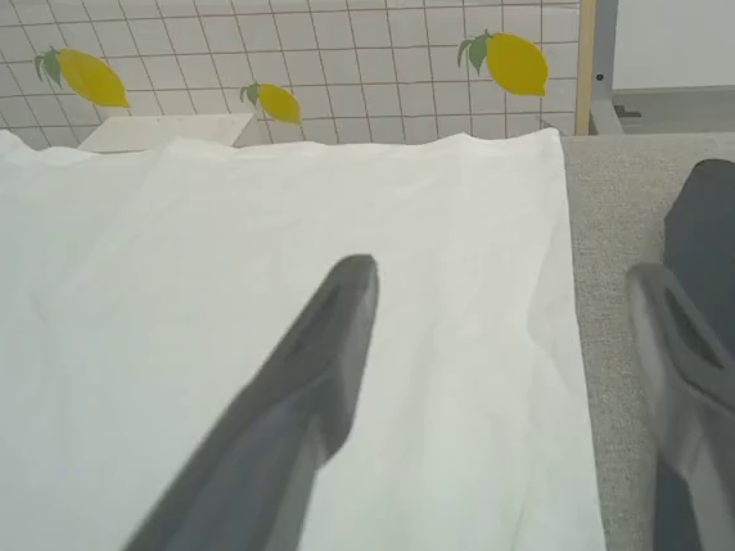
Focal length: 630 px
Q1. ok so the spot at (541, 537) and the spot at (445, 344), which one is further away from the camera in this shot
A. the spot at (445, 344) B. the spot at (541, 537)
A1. A.

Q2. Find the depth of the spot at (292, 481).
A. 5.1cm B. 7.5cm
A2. B.

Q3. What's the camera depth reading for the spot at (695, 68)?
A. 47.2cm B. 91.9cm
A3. B.

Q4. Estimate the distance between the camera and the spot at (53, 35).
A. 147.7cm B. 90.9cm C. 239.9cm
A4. B.

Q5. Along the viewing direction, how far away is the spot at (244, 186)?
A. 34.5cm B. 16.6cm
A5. A.

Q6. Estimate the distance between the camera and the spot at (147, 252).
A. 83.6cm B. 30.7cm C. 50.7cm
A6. B.

